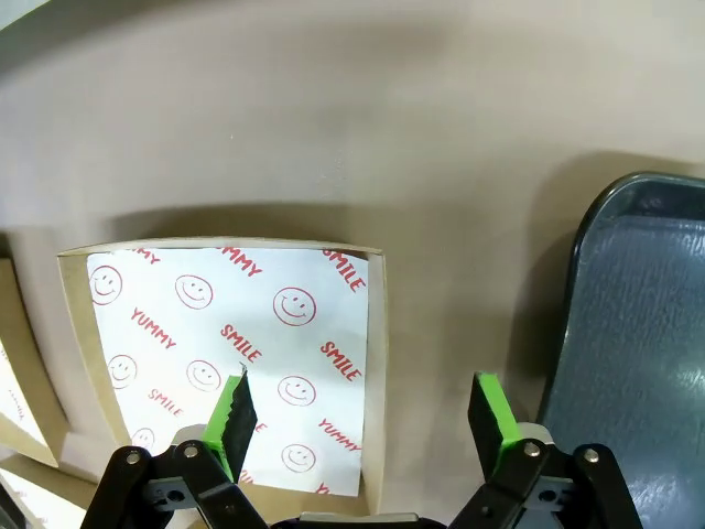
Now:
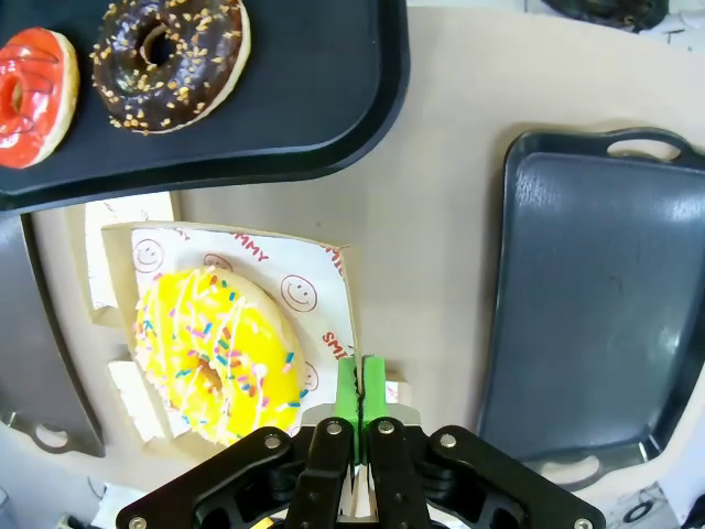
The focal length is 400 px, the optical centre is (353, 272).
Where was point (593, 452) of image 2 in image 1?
out of view
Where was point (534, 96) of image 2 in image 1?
[629, 98]
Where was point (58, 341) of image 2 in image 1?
out of view
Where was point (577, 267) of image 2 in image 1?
[657, 405]
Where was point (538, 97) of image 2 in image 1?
[635, 101]
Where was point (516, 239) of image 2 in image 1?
[570, 376]
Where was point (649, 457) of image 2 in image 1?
out of view
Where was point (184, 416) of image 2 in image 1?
out of view
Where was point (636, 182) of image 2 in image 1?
out of view
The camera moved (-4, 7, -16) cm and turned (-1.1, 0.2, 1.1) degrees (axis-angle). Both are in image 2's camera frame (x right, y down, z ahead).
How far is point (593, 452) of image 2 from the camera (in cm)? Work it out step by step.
In image 1: out of view, so can't triangulate
Estimated depth ≈ 40.7 cm
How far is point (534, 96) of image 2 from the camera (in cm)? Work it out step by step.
In image 1: (629, 98)
Lens distortion: too large to triangulate
Estimated depth ≈ 28.0 cm
